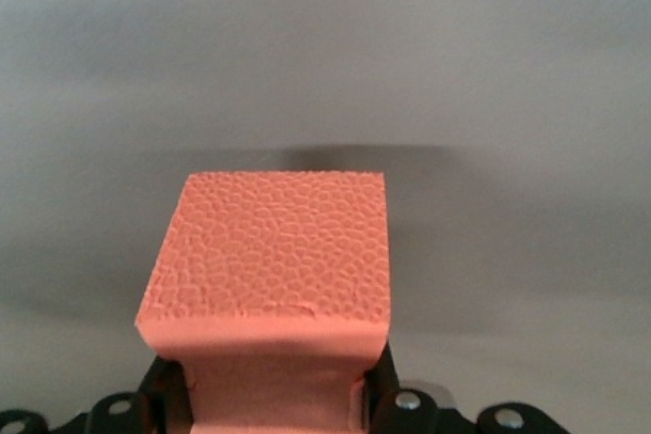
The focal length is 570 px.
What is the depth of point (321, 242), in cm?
14.2
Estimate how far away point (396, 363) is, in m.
0.233
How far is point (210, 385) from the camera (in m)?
0.138
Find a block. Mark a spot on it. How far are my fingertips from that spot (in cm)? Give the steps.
Where the fingertips would meet: pixel (278, 351), depth ≈ 16.4 cm
Block: pixel (268, 293), depth ≈ 13.0 cm
Forward = object depth - fingertip depth = 13.0 - 16.4 = -3.4 cm
Right of the fingertips ≈ 0.0 cm
Down from the fingertips ≈ -2.6 cm
Straight-line distance = √(forward² + right² + down²) = √((-3.4)² + 0.0² + (-2.6)²) = 4.3 cm
